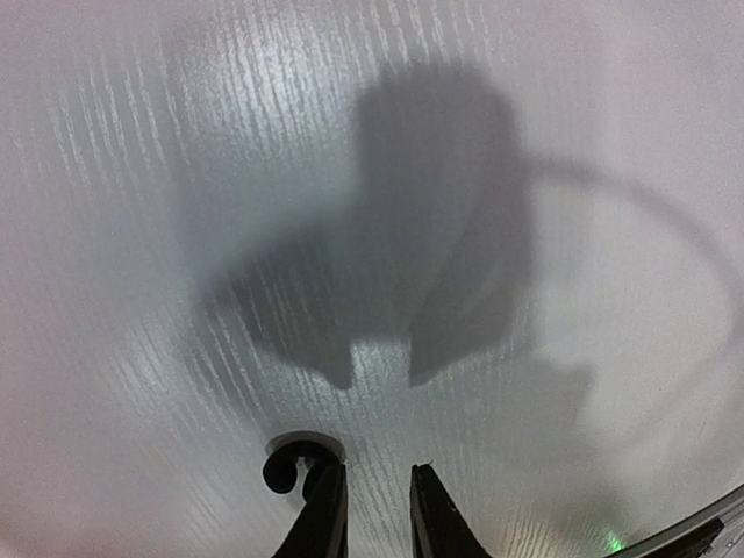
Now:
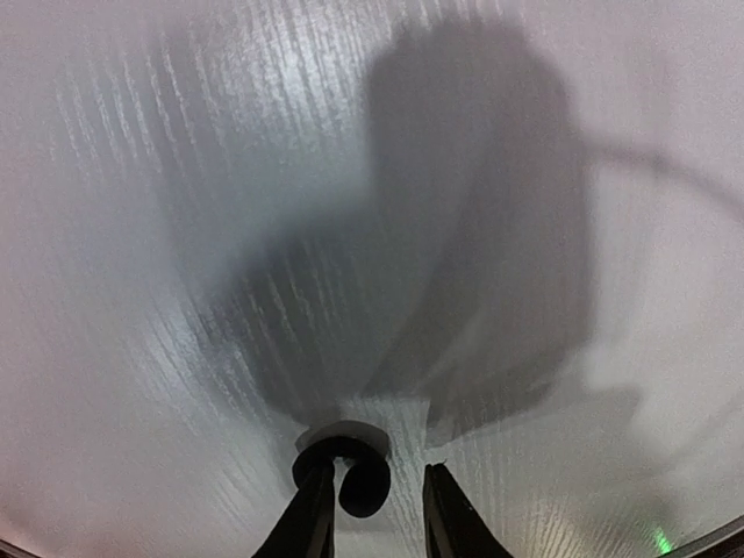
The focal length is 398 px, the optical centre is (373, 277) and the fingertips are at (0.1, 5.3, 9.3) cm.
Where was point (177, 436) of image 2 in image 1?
[160, 441]
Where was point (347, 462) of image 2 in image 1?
[308, 464]
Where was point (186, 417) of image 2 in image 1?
[169, 422]
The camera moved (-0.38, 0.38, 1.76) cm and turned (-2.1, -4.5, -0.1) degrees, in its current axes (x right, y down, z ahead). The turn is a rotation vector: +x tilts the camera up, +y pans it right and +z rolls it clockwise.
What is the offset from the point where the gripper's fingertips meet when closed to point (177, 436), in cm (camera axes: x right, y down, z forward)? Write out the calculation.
Same point in image 1: (160, 441)
Lens distortion: too large to triangulate
Depth by eye ~ 10.3 cm
Right of the camera ~ -5.9 cm
Down from the camera ~ 4.8 cm
Offset = (right, down, depth) - fingertips = (-5.9, 4.8, 10.3) - (0.1, 5.3, 9.3) = (-6.0, -0.5, 1.0) cm
Between the fingers? no
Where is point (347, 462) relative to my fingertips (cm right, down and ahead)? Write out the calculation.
Same point in image 1: (308, 464)
Lens distortion: too large to triangulate
Depth by eye ~ 10.0 cm
Right of the camera ~ -0.7 cm
Down from the camera ~ 5.0 cm
Offset = (right, down, depth) - fingertips = (-0.7, 5.0, 10.0) - (0.1, 5.3, 9.3) = (-0.8, -0.3, 0.7) cm
Between the fingers? maybe
